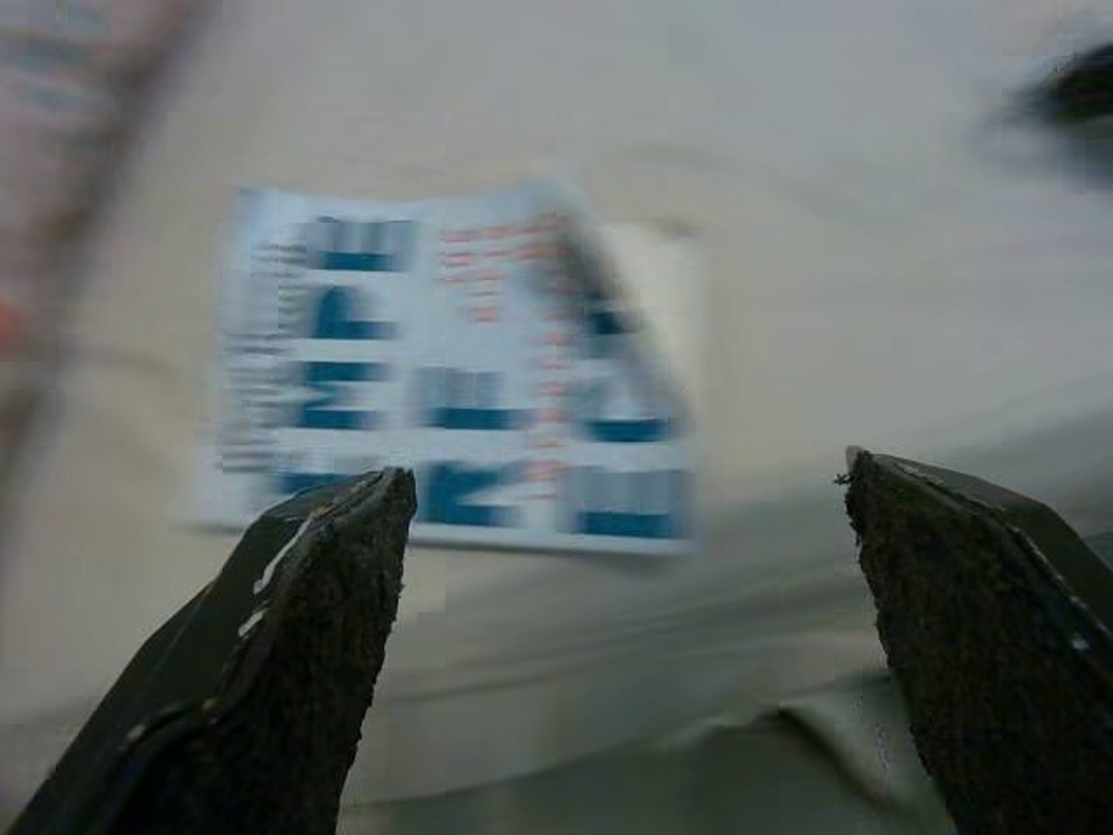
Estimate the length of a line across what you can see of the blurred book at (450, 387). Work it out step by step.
Physical size ≈ 13.9 cm
Edge pixels: (442, 544), (461, 197)
Apparent size = √((461 − 442)² + (544 − 197)²) = 348 px
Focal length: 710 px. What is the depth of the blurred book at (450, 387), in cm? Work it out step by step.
Distance = focal length × physical size ÷ apparent size = 710 × 13.9 ÷ 348 = 28.4 cm
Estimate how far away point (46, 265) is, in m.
0.32
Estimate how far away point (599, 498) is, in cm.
24.8
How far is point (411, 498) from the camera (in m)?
0.11
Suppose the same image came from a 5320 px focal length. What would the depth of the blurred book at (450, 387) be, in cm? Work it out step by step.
Distance = focal length × physical size ÷ apparent size = 5320 × 13.9 ÷ 348 = 212.5 cm
